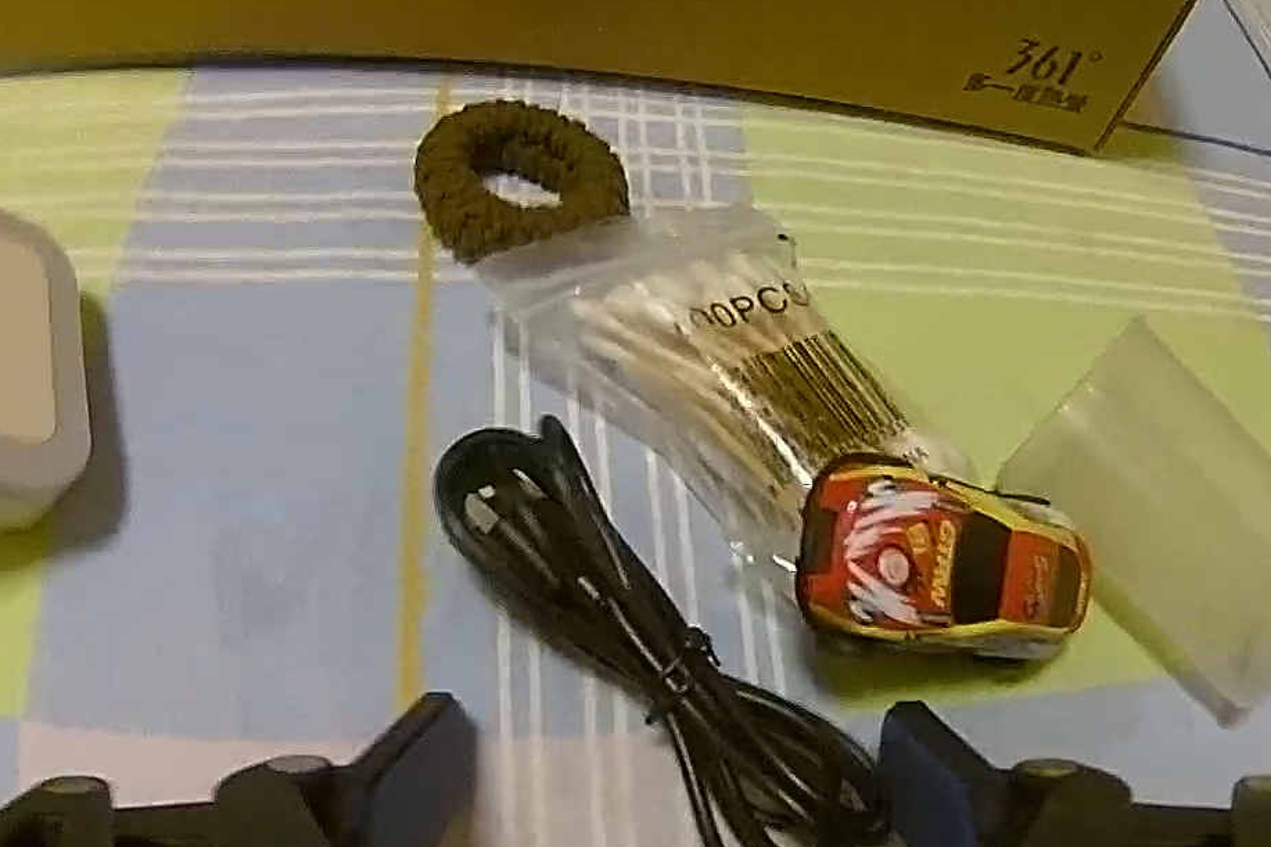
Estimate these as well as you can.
can see the red toy car	yes
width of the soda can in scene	not in view
